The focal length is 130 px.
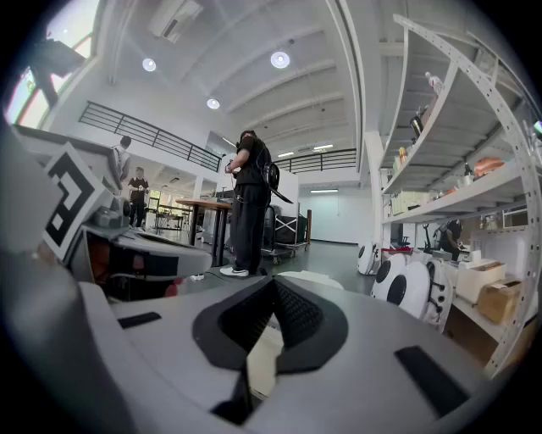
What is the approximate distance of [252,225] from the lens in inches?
48.26

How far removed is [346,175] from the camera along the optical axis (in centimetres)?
380.9

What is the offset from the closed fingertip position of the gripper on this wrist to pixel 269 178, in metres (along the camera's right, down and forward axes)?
(-0.014, -0.399, 1.100)

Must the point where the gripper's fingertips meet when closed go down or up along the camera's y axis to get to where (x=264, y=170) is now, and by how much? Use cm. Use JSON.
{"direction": "up", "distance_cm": 47.8}

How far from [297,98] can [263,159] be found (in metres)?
4.781

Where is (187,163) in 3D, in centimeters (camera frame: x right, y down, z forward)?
(-346.3, -209.9, 449.4)

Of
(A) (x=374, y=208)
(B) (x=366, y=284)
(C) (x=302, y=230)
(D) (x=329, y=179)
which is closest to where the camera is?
(B) (x=366, y=284)

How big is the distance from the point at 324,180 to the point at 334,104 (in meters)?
2.997

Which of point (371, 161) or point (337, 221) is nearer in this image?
point (371, 161)

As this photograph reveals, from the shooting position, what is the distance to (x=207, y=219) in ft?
8.792

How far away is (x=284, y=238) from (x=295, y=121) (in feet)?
17.307

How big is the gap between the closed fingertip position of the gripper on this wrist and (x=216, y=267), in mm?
1498

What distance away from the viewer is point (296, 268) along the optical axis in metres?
1.599

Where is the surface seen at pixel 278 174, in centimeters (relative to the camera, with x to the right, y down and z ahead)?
(6.9, -43.7, 135.6)

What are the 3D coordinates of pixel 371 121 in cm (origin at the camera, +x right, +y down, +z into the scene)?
(154.5, -144.0, 142.1)

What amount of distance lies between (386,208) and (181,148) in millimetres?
6379

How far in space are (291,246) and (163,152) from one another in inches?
214.08

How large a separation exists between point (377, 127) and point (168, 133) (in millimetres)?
6295

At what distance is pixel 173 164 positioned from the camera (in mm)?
4023

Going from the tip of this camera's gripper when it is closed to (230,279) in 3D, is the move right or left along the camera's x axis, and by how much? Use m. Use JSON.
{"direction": "left", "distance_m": 0.382}

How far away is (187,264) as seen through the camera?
105 millimetres

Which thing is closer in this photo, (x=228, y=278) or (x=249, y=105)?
(x=228, y=278)

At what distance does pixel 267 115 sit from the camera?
483.7cm

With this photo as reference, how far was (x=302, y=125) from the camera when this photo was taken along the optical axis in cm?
502.8

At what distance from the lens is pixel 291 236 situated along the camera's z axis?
7.944 ft

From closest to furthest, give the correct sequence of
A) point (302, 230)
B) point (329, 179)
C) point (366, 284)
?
point (366, 284) < point (302, 230) < point (329, 179)
